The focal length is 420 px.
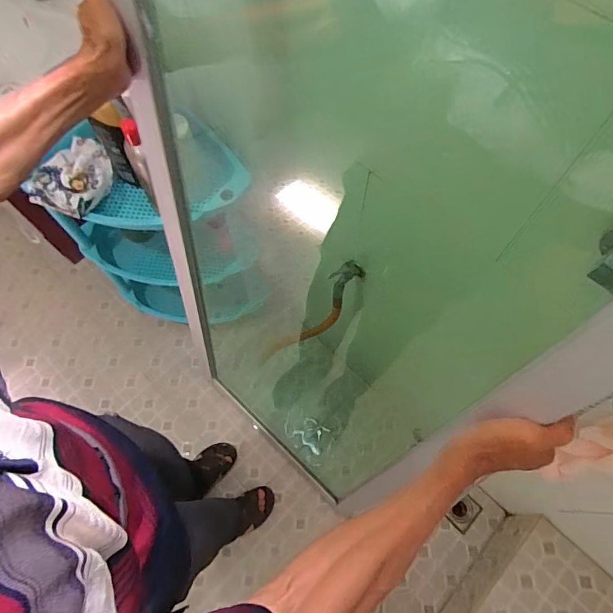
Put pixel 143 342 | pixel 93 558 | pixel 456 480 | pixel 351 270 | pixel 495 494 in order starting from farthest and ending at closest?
1. pixel 143 342
2. pixel 495 494
3. pixel 351 270
4. pixel 456 480
5. pixel 93 558

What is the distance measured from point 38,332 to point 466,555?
5.104 feet

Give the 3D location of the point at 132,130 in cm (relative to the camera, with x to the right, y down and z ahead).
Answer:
(-30.7, -31.1, 75.1)

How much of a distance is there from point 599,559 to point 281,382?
953mm

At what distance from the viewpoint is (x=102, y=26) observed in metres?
0.459

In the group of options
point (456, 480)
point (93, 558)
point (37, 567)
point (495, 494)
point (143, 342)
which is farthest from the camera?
point (143, 342)

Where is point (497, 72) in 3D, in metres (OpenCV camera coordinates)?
(0.255, -0.312, 0.566)

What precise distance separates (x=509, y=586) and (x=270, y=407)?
80.1 centimetres

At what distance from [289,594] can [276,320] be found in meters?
1.247

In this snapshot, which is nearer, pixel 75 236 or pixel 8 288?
pixel 75 236

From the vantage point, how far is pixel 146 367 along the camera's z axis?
144.5cm

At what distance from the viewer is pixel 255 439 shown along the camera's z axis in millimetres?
1341

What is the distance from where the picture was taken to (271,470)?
1.295 meters

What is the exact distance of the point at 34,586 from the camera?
21.8 centimetres

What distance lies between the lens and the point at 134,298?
136.5 cm

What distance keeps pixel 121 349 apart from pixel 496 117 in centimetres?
132.4

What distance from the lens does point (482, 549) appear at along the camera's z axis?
121.4cm

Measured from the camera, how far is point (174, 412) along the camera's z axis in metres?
1.374

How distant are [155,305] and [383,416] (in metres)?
0.802

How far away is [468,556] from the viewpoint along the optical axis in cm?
122.3

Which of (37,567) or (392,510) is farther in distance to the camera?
(392,510)

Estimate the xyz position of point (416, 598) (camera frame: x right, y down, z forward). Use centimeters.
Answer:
(30.6, 81.5, 118.5)

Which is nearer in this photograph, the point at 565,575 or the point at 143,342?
the point at 565,575
